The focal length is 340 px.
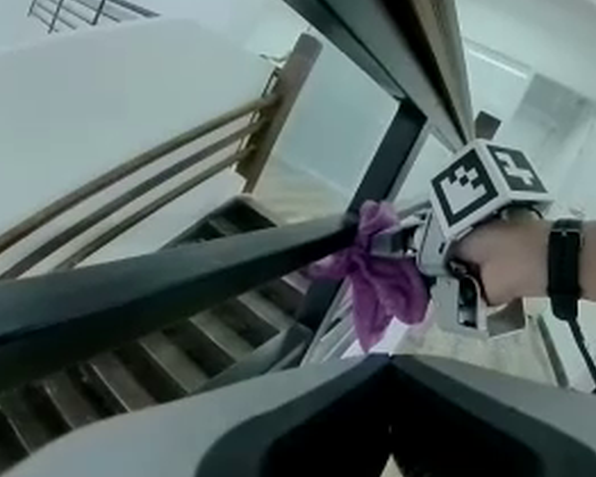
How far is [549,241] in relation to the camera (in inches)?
8.20

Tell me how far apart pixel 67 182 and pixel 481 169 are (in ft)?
6.066

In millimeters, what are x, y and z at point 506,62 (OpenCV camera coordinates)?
(2216, -1918, 2958)

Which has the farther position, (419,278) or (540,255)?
(419,278)

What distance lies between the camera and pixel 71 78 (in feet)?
4.352

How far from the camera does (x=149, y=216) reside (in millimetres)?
2074

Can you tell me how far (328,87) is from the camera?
408.6 cm

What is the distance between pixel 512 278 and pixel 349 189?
157.46 inches

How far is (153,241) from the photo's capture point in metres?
2.186

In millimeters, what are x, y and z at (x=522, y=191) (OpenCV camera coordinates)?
(171, -33, 225)

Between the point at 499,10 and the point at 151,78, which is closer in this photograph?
the point at 151,78

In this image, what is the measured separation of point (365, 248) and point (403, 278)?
0.194 ft

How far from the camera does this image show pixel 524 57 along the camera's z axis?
2699 millimetres

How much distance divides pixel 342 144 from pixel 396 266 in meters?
3.959

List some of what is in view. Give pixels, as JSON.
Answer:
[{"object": "staircase", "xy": [85, 391]}]

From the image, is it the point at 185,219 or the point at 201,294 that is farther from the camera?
the point at 185,219

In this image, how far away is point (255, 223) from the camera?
7.969 feet

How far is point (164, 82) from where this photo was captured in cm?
169.2
